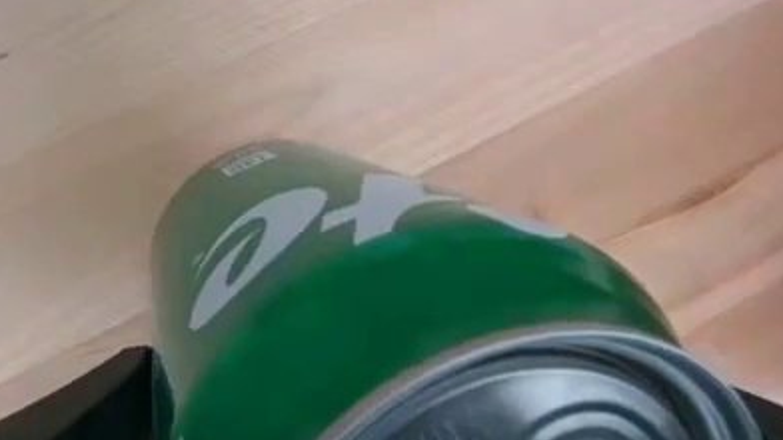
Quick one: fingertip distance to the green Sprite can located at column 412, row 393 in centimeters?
4.6 cm

